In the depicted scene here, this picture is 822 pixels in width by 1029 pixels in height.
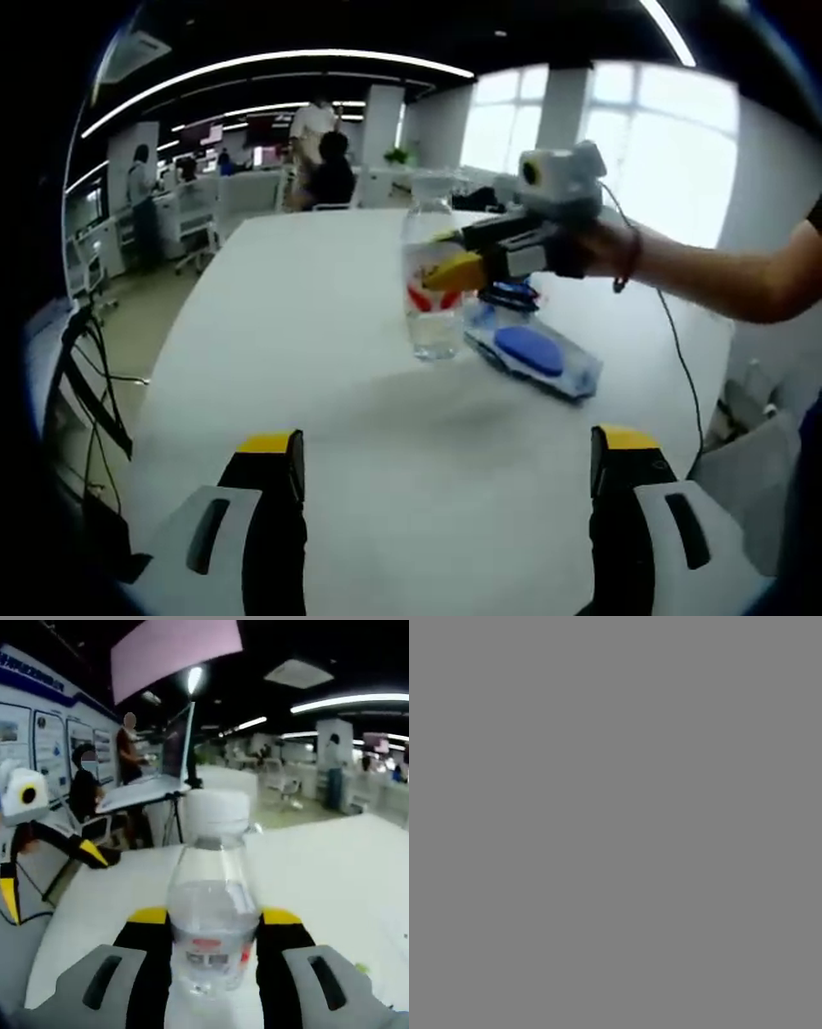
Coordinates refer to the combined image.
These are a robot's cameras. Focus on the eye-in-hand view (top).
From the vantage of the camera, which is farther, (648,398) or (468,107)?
(468,107)

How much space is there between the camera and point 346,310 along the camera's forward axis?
0.40 meters

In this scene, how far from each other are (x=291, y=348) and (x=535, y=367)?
0.31 meters

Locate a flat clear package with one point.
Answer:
(532,354)

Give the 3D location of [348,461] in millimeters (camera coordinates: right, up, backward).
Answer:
(-78, -127, -206)

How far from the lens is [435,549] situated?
0.15m

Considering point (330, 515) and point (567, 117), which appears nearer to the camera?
point (330, 515)

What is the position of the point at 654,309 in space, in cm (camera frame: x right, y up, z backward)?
(64.2, 2.2, -62.1)

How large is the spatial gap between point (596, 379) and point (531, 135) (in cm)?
360.7

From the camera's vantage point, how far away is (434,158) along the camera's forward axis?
189.91 inches

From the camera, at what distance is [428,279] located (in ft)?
0.69

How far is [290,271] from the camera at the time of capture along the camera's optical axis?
0.49 metres

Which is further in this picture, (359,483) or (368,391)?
(368,391)

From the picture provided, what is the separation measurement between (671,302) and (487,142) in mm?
3847

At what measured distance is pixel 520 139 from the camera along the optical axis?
298.3 cm

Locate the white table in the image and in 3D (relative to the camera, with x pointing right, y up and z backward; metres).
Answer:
(335, 386), at (-0.111, -0.076, -0.277)

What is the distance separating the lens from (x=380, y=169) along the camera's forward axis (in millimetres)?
2913

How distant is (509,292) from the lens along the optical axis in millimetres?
437

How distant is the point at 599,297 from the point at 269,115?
11.529 feet
